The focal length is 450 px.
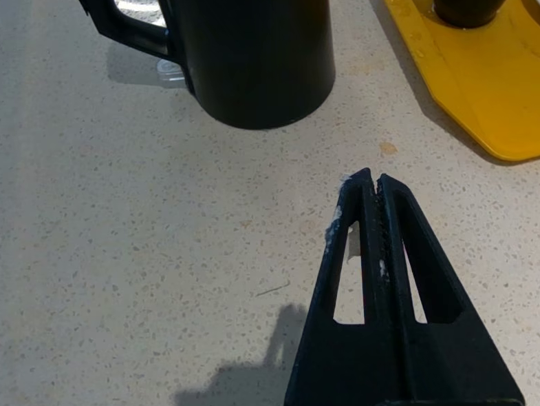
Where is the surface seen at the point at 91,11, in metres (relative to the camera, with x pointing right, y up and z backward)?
(-0.130, 0.141, -0.352)

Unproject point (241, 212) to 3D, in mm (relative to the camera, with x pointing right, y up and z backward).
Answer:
(-21, -7, -360)

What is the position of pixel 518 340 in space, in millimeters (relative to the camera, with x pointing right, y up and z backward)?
(168, -93, -283)

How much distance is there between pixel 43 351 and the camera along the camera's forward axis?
32.6cm

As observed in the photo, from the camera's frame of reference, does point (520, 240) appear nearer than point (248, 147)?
Yes

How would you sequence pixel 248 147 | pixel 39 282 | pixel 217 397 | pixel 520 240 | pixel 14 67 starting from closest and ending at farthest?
pixel 217 397
pixel 520 240
pixel 39 282
pixel 248 147
pixel 14 67

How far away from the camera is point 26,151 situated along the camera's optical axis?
1.373 feet

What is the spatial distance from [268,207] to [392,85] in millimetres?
168

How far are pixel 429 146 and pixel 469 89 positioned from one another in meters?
0.078

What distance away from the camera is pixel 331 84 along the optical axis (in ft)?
1.343

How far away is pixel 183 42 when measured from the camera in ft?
1.148

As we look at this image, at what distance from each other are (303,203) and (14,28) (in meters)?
0.372

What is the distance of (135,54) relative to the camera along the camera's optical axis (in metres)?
0.465

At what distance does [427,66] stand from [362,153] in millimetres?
97

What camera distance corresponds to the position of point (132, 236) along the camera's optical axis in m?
0.363

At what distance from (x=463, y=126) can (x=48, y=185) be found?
34.5cm

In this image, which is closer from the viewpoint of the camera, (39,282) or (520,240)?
(520,240)

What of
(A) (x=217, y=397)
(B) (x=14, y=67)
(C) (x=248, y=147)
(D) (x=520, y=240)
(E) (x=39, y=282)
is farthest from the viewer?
(B) (x=14, y=67)

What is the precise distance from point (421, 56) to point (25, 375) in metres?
0.386

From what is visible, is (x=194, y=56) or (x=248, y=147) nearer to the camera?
(x=194, y=56)

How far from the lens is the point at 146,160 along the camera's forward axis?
39.7 cm

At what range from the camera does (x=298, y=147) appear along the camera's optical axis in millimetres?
384

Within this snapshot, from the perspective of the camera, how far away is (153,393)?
30.1 cm
